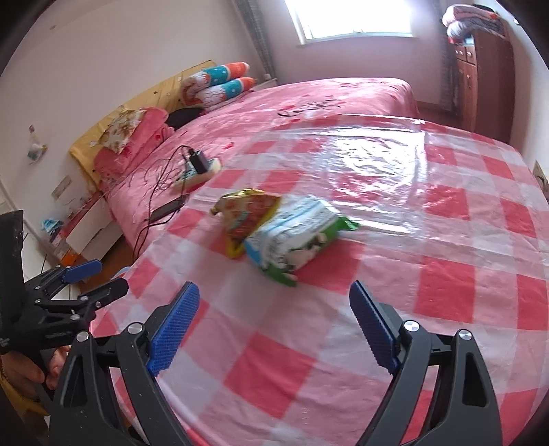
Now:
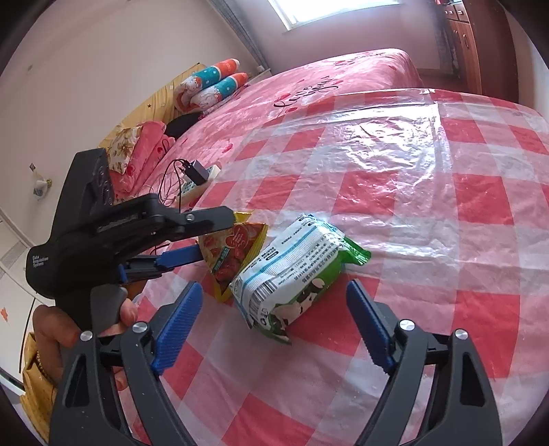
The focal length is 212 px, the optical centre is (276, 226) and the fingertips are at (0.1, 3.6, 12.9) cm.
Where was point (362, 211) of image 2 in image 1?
[353, 199]
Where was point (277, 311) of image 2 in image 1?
[289, 255]
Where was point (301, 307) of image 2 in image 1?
[307, 256]
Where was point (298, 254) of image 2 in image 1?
[307, 216]
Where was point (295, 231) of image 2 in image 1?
[304, 203]
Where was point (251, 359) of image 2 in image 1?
[259, 301]
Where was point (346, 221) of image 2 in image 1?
[341, 205]
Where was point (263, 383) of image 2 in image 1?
[269, 320]
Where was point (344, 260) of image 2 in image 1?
[339, 227]
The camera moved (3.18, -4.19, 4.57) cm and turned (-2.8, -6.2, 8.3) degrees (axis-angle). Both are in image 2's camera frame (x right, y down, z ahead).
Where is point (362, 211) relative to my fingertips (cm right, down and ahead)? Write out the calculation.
Match in image 1: (353, 199)
Lens distortion: small
With the camera's turn undone = (353, 199) rotated by (2.8, 6.2, -8.3) degrees = (375, 174)
Disparity in y = 174 - 211 = -37 px
Pixels from centre = 174 - 226 = -52 px
Depth = (focal length · move down - pixels from centre · move ahead) / disparity = (212 · (-4.19) - (-52) · 4.57) / (-37) = (-888.28 - (-237.64)) / (-37) = -650.64 / (-37) = 17.6 cm
Right of the camera ≈ 7.5 cm
Down from the camera ≈ -1.4 cm
From the fingertips = (right, down, depth) - fingertips = (7.5, -1.4, 17.6) - (0.1, 3.6, 12.9) = (7.4, -5.0, 4.7) cm
Between the fingers? no
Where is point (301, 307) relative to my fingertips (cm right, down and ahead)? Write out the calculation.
Match in image 1: (307, 256)
Lens distortion: too large to triangulate
Depth ≈ 13.1 cm
Right of the camera ≈ 1.6 cm
Down from the camera ≈ 5.3 cm
From the fingertips = (right, down, depth) - fingertips = (1.6, 5.3, 13.1) - (0.1, 3.6, 12.9) = (1.5, 1.7, 0.2) cm
Between the fingers? maybe
